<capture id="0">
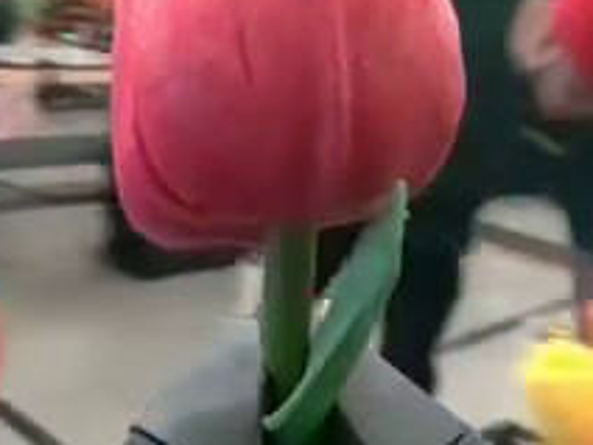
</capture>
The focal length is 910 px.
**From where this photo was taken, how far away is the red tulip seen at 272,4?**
The picture puts the red tulip seen at 272,4 at a depth of 0.08 m.

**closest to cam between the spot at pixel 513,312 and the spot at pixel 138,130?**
Weighing the spot at pixel 513,312 against the spot at pixel 138,130 for camera distance, the nearer is the spot at pixel 138,130.

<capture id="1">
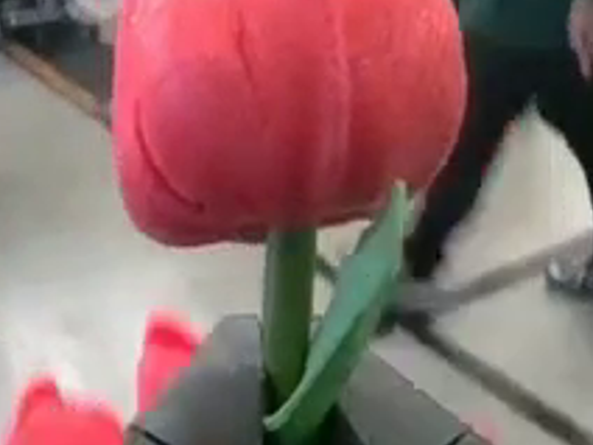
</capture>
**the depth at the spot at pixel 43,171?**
From the lens, the spot at pixel 43,171 is about 3.41 m away.

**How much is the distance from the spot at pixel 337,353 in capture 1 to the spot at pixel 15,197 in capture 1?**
The vector from the spot at pixel 337,353 in capture 1 to the spot at pixel 15,197 in capture 1 has a length of 3.29 m.

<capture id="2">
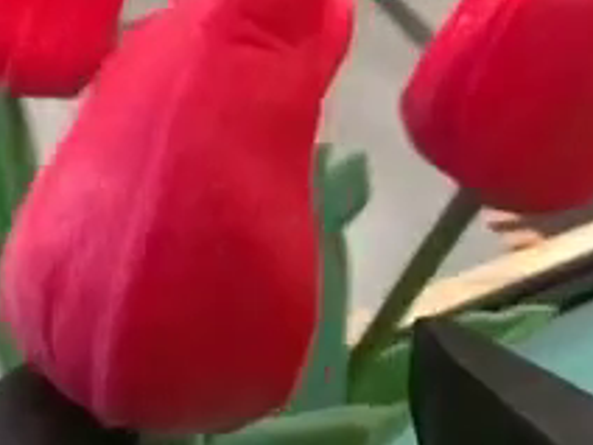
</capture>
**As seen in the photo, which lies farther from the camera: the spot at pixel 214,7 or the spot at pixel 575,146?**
Between the spot at pixel 214,7 and the spot at pixel 575,146, the greater distance from the camera belongs to the spot at pixel 575,146.

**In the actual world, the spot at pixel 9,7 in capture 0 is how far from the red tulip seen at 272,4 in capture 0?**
The distance from the spot at pixel 9,7 in capture 0 to the red tulip seen at 272,4 in capture 0 is 3.88 m.

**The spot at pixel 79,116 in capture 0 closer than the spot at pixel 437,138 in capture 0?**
no

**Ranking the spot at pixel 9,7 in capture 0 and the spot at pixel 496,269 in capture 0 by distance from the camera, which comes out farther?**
Comparing how far the spot at pixel 9,7 in capture 0 and the spot at pixel 496,269 in capture 0 are from the camera, the farther is the spot at pixel 496,269 in capture 0.

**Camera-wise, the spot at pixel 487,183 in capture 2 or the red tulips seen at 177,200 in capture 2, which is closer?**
Of the spot at pixel 487,183 in capture 2 and the red tulips seen at 177,200 in capture 2, the one in front from the camera's view is the red tulips seen at 177,200 in capture 2.

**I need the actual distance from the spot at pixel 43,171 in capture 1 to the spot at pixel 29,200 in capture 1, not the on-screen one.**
Measured point to point, the spot at pixel 43,171 in capture 1 and the spot at pixel 29,200 in capture 1 are 0.26 m apart.

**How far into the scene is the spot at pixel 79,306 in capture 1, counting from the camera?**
Seen from the camera, the spot at pixel 79,306 in capture 1 lies at a depth of 2.53 m.

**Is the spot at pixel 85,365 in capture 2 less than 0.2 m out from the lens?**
yes

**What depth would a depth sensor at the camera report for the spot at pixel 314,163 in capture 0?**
The spot at pixel 314,163 in capture 0 lies at roughly 0.08 m from the camera.

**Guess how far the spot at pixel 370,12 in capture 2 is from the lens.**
The camera sees the spot at pixel 370,12 in capture 2 at a depth of 2.21 m.

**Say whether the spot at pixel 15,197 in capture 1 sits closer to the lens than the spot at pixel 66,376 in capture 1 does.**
no

